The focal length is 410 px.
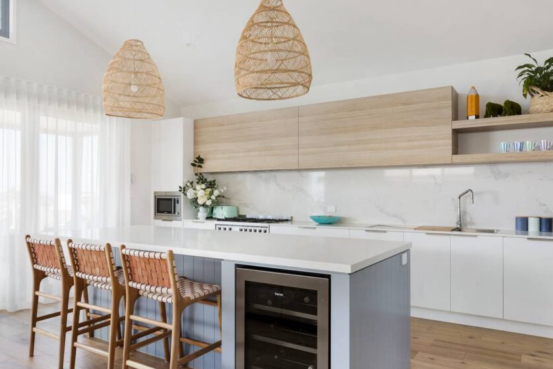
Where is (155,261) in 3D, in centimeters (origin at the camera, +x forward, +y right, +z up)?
(219, -65, -42)

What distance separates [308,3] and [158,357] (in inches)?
124

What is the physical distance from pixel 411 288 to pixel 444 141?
1.41 meters

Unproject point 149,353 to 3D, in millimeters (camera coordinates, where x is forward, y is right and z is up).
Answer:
(2960, -922, -1232)

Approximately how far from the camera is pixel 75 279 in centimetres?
270

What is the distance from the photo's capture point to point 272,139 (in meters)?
4.90

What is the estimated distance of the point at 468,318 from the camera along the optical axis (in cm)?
371

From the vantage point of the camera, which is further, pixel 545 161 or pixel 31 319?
pixel 545 161

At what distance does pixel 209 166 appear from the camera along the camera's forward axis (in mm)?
5438

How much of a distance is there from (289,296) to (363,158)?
252cm

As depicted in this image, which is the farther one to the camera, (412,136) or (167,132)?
(167,132)

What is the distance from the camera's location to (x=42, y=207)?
4.35m

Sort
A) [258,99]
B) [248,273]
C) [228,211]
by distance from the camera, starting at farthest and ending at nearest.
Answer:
[228,211], [258,99], [248,273]

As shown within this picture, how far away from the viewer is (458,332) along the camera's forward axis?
351 centimetres

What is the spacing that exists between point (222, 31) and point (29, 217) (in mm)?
2789

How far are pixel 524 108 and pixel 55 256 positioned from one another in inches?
162

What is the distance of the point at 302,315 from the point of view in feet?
6.64

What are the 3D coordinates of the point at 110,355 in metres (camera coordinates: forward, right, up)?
(2.44, -1.00, -1.03)

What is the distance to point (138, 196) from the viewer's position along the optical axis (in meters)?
5.54

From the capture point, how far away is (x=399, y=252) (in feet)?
8.22

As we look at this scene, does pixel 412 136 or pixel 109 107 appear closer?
pixel 109 107

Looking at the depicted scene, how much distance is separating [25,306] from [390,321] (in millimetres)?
3710

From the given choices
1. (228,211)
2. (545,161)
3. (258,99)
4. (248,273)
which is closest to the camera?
(248,273)
